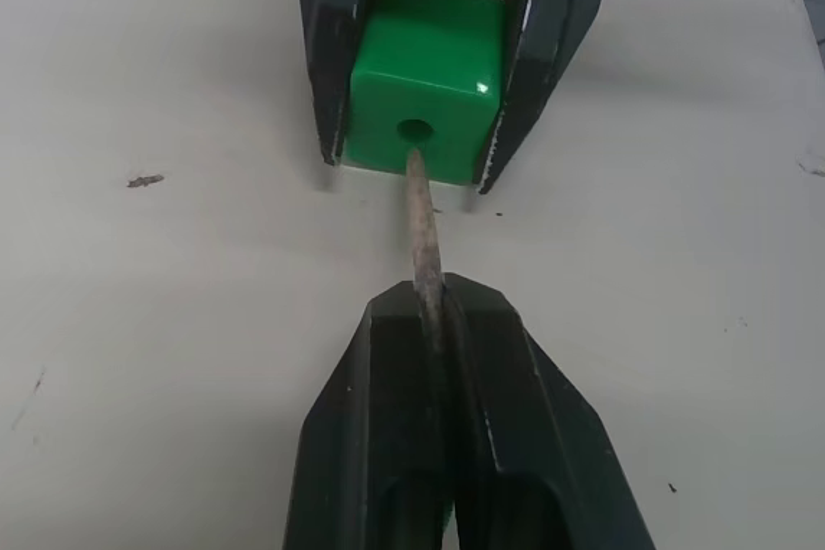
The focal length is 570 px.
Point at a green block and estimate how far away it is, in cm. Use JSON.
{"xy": [425, 81], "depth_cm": 10.6}
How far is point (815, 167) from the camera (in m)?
0.139
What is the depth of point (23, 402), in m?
0.101
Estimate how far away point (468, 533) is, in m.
0.064
